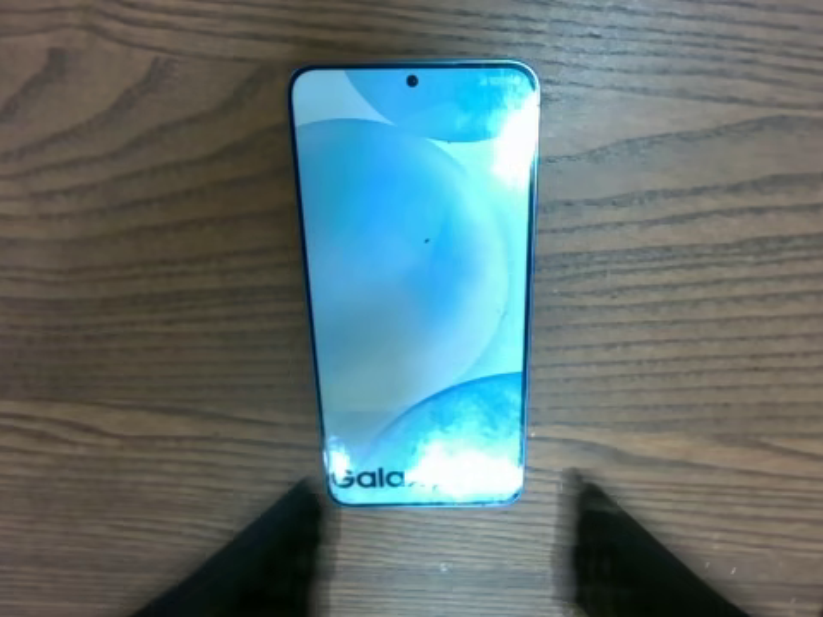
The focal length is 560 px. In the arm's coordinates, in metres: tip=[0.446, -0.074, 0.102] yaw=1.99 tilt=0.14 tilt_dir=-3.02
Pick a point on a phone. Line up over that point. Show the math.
Phone: pixel (415, 131)
Spot straight below the gripper: (439, 319)
Gap right in the image ≈ -0.007 m
Gap up in the image ≈ 0.060 m
Image right, in the arm's axes = (cos(yaw), sin(yaw)) = (cos(1.99), sin(1.99)) = (-0.407, 0.913)
Image up, in the arm's axes = (-sin(yaw), cos(yaw)) = (-0.913, -0.407)
Move = gap right × image right + gap up × image up = -0.007 × (-0.407, 0.913) + 0.060 × (-0.913, -0.407) = (-0.052, -0.031) m
Goal = tip + move = (0.446, -0.074) + (-0.052, -0.031) = (0.394, -0.105) m
Length of the move = √((-0.052)² + (-0.031)²) = 0.061 m
Lined up before moving (within 0.02 m)? 0.061 ≥ 0.02, so no
